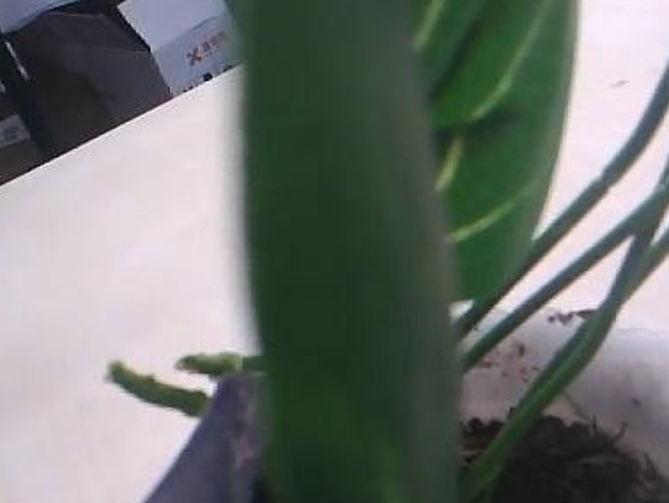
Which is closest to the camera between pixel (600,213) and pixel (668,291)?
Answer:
pixel (668,291)
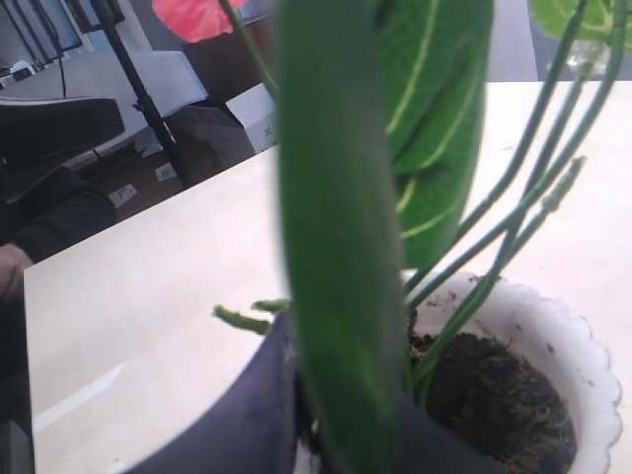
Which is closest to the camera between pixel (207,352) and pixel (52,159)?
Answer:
pixel (52,159)
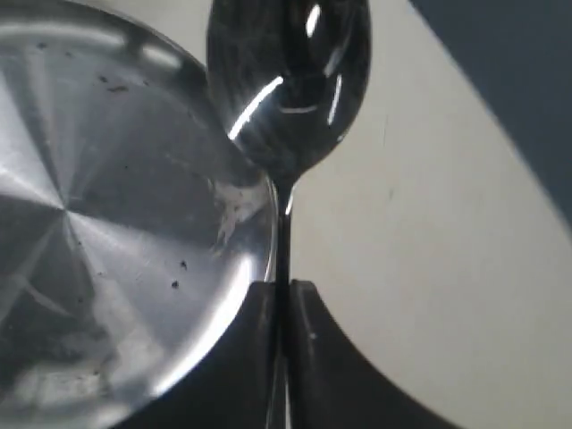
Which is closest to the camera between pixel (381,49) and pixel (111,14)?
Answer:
pixel (111,14)
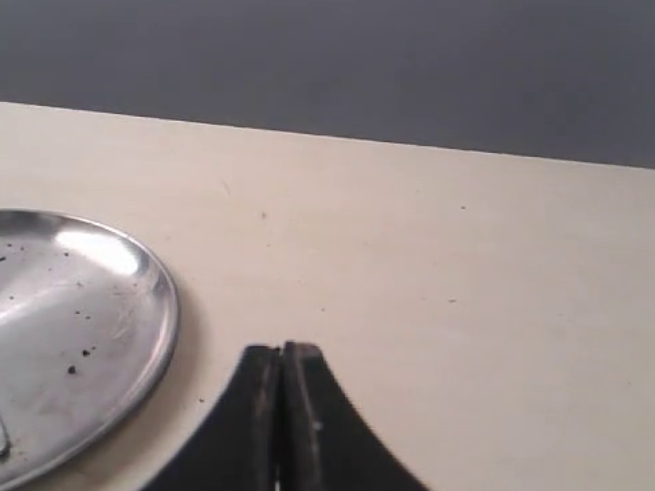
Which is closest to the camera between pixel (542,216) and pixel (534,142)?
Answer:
pixel (542,216)
